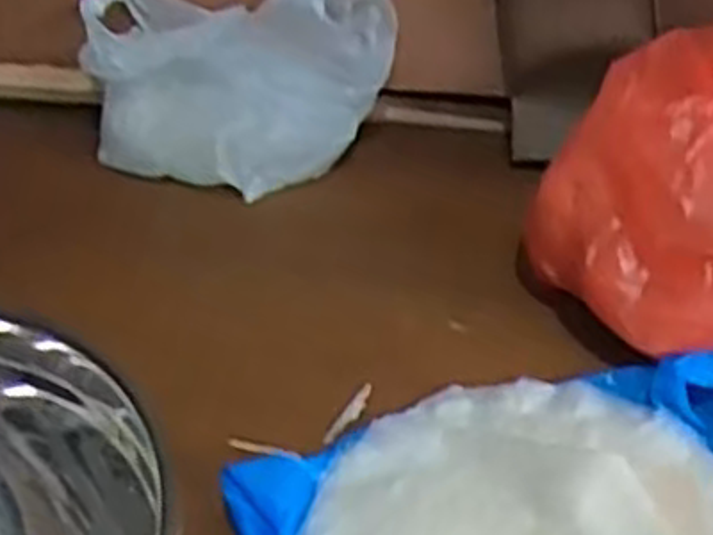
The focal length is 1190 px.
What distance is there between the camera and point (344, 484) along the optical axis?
0.587m

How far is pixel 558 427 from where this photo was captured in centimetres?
60.9

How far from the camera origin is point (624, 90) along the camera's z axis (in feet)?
2.171

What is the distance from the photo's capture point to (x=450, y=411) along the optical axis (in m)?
0.634

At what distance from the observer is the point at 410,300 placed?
2.404ft

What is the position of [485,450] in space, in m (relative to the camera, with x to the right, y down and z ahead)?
(0.065, 0.091, 0.588)

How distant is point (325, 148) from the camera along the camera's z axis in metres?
0.866

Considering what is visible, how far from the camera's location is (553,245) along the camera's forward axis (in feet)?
2.160

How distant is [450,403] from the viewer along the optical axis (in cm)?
64.1

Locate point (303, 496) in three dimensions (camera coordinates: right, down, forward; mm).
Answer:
(-26, 114, 587)

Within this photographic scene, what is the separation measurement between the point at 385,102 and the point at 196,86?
145 mm

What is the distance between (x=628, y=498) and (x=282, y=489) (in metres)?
0.167

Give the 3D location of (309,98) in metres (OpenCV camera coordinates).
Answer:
(-0.032, -0.117, 0.848)

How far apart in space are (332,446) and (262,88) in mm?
324

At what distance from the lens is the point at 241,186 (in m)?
0.845

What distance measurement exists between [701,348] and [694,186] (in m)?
0.095
